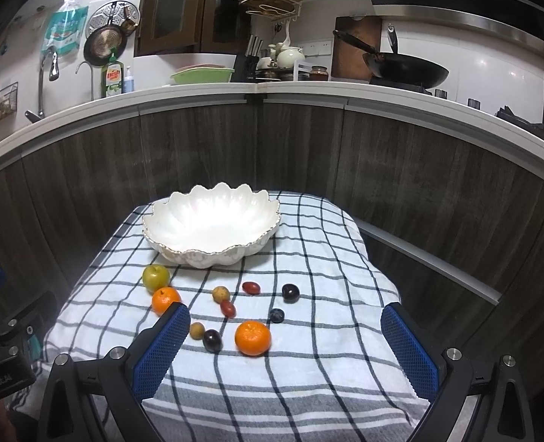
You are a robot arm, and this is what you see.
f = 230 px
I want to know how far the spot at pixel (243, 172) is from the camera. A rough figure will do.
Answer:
36 in.
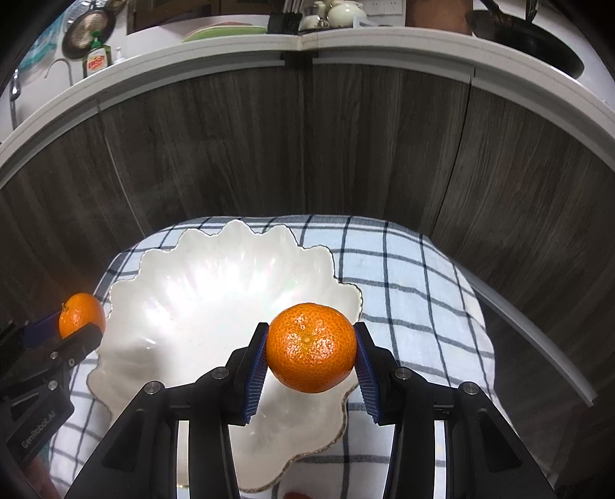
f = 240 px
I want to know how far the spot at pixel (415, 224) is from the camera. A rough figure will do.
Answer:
17 in.
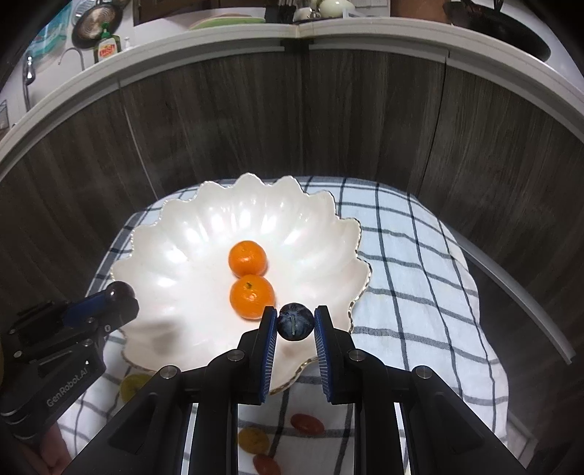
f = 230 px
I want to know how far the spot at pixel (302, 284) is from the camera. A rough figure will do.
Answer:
10 in.
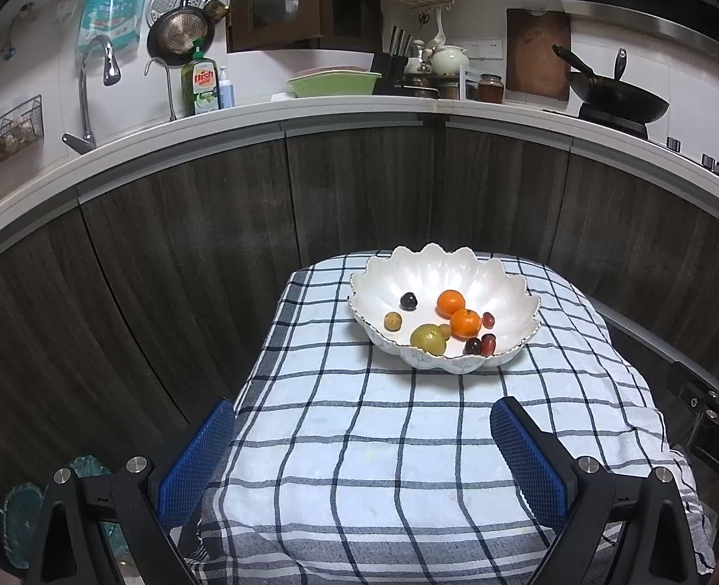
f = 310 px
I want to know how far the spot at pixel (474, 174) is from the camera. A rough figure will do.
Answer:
29 in.
